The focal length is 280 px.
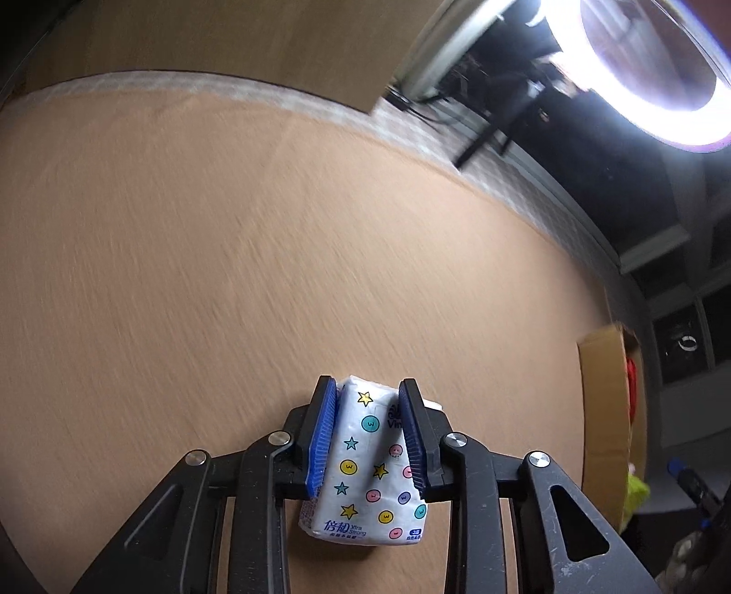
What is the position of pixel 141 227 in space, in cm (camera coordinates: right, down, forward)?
(-11.2, -4.2, 10.2)

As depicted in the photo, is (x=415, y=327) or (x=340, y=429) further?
(x=415, y=327)

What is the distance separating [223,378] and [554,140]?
2.011ft

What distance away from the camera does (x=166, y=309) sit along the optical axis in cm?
9.9

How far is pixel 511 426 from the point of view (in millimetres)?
167

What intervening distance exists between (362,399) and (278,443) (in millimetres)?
44

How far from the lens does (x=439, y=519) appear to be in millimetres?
121

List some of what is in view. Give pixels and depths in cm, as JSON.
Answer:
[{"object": "tan mat", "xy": [228, 255], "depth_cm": 12.1}, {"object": "tissue pack", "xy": [365, 470], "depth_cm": 9.6}]

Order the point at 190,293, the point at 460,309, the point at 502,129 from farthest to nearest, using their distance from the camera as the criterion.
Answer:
1. the point at 502,129
2. the point at 460,309
3. the point at 190,293

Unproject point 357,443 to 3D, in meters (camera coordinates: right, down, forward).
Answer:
(-0.004, 0.051, 0.100)

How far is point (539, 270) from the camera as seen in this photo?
26.1cm

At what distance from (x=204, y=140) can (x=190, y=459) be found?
17.7 centimetres

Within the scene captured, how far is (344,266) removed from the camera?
0.15 meters

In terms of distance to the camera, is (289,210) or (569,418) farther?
(569,418)

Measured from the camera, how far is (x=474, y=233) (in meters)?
0.22

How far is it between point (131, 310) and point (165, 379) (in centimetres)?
3.5

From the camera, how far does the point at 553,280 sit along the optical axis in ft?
0.90

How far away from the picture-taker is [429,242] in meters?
0.19
